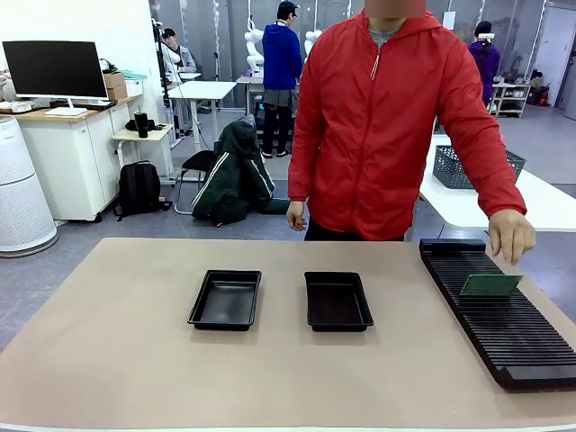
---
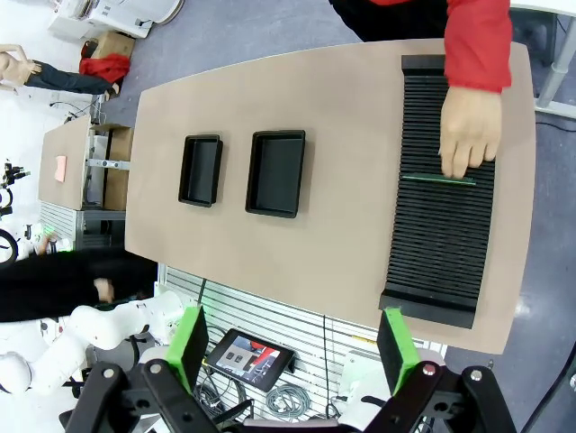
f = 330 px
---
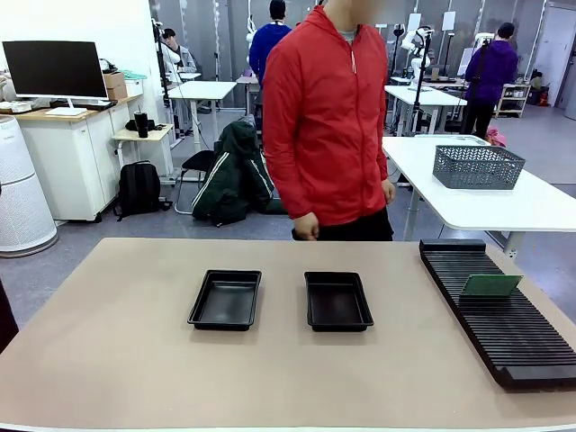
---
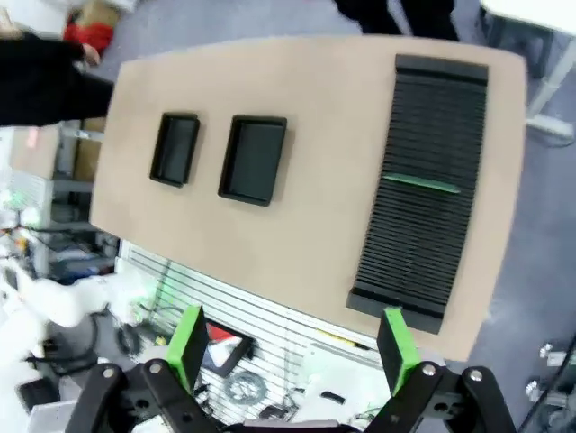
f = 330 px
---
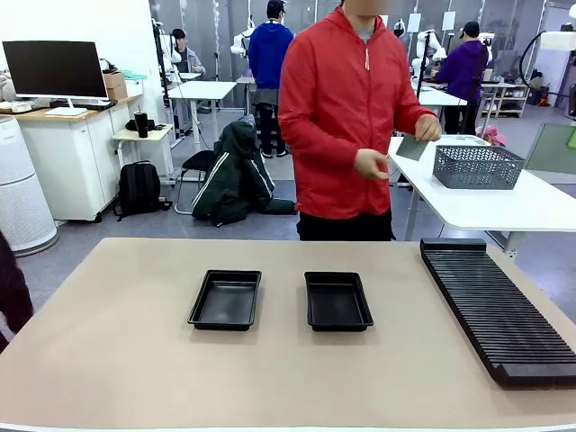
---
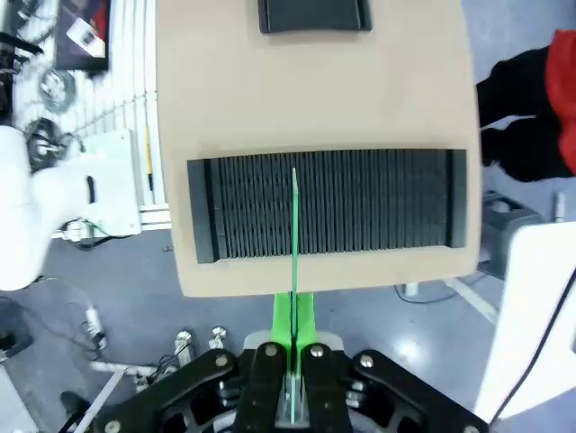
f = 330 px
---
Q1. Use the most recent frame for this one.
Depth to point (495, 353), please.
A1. 0.67 m

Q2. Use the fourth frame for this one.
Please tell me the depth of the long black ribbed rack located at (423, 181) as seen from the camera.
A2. 0.53 m

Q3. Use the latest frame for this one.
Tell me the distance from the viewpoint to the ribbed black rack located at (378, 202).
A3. 0.55 m

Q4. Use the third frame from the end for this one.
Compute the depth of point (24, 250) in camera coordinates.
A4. 1.59 m

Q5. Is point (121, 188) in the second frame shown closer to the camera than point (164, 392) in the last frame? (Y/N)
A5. N

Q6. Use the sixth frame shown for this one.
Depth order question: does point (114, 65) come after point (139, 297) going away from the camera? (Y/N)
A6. N

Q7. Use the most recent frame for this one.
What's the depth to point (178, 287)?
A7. 1.57 m

